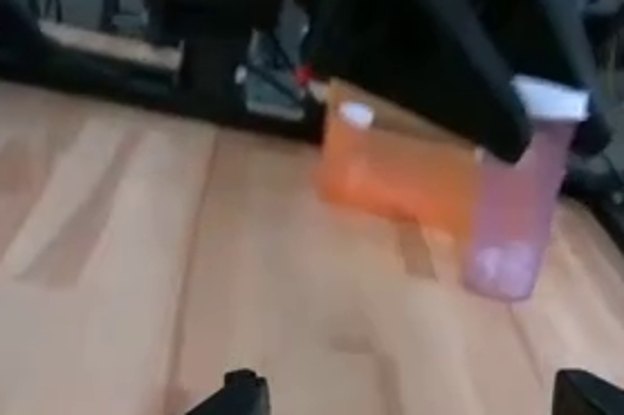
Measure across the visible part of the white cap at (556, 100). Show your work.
Actual span ≈ 1.8 cm
Endpoints: (519, 95), (586, 105)
Span in pixels = √((586 - 519)² + (105 - 95)²) = 68 px
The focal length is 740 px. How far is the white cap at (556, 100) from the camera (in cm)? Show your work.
Distance = focal length · actual span / span in pixels = 740 · 1.8 / 68 = 19.6 cm
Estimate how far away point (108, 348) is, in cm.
35.6
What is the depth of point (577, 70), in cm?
21.0
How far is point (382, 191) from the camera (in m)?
0.546
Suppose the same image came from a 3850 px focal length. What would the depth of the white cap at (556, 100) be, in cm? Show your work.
Distance = focal length · actual span / span in pixels = 3850 · 1.8 / 68 = 101.9 cm
